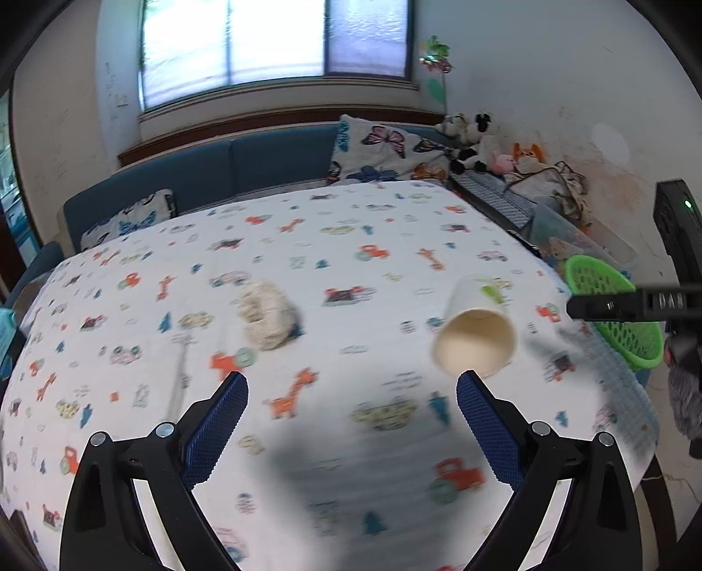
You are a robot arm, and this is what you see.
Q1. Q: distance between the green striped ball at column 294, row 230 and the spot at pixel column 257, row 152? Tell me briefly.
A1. I don't see any green striped ball in this image.

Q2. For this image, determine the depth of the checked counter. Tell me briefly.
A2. I'd need a view that shows the checked counter, and this one doesn't.

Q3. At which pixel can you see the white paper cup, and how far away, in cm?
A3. column 478, row 330, 22.4cm

